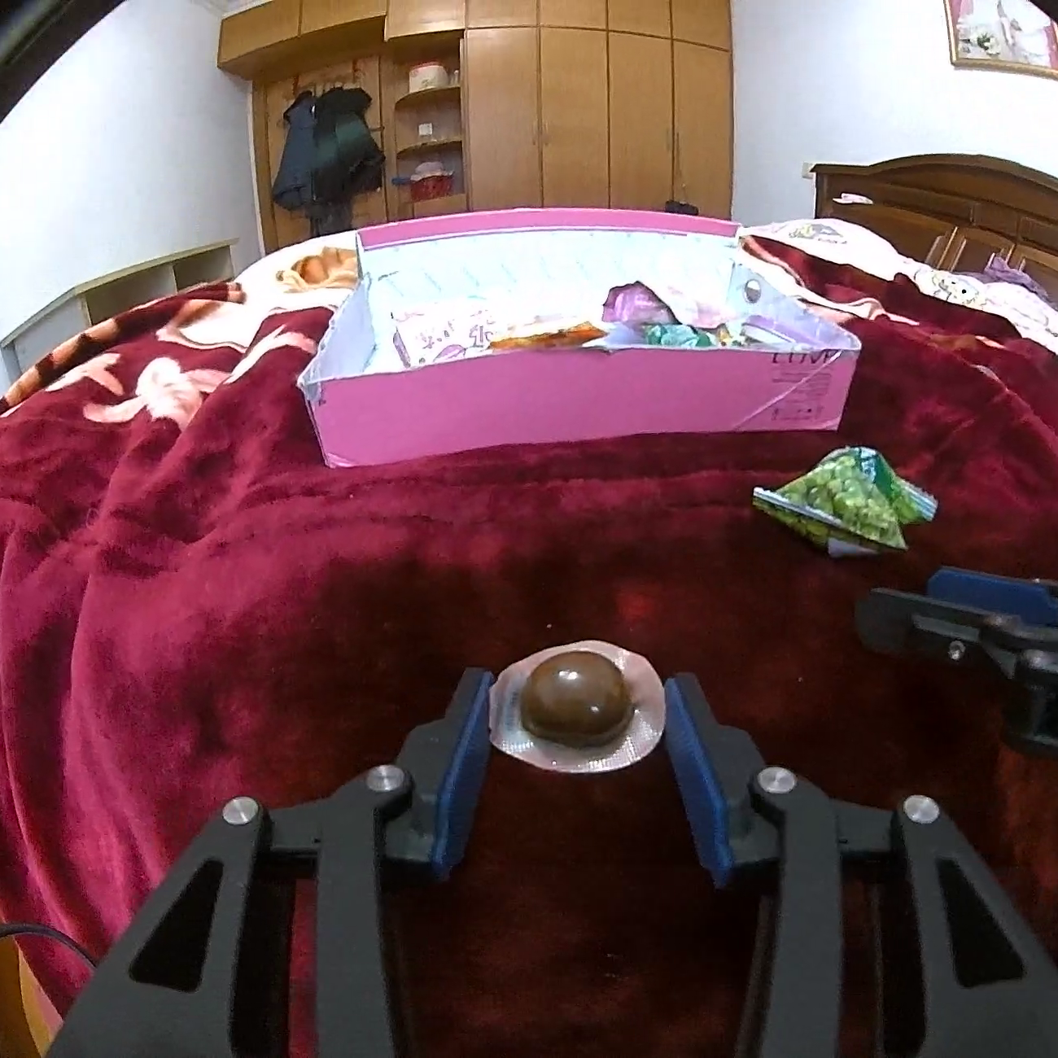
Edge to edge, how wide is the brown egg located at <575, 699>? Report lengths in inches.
1 in
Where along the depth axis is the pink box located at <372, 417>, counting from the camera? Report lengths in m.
0.19 m
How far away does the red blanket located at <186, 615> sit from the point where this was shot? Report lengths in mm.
121 mm
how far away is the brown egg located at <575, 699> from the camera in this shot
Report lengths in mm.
109 mm
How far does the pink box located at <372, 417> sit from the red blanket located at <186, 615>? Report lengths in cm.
11 cm
